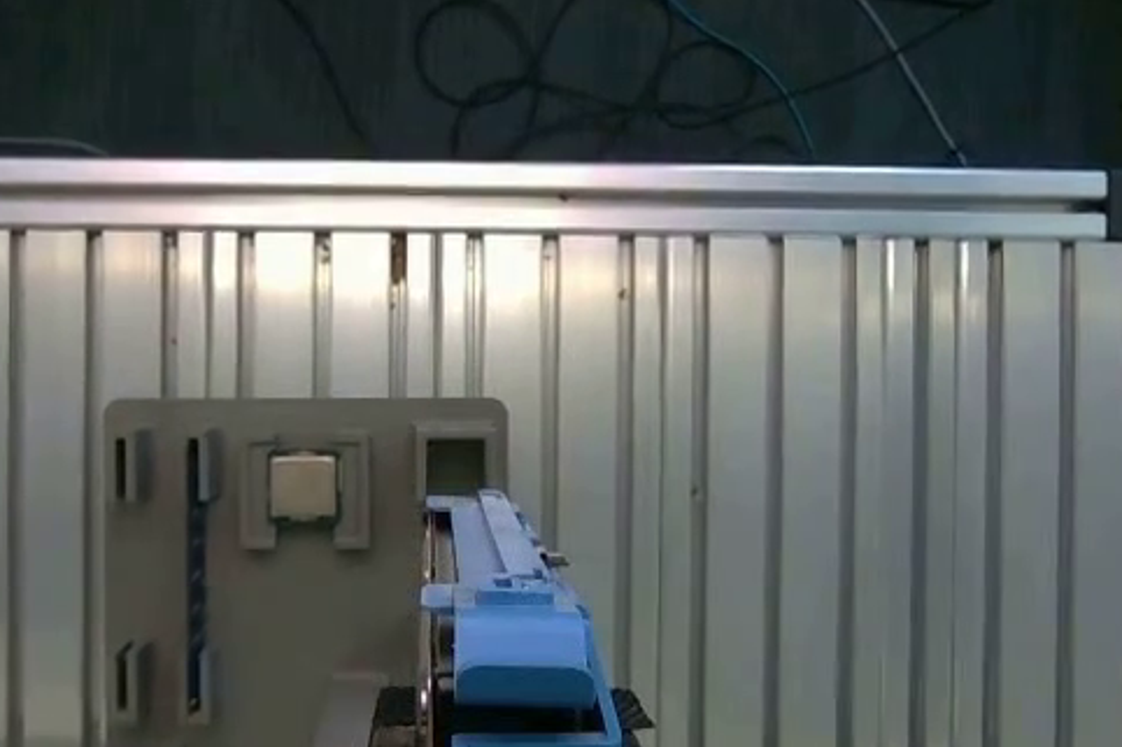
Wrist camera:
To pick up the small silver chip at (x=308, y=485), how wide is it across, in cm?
It's about 3.5 cm across.

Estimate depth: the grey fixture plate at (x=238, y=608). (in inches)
About 18.7 in.

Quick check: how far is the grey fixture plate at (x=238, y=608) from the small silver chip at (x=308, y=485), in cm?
7.6 cm

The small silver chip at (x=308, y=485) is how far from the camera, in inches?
Roughly 18.2 in.

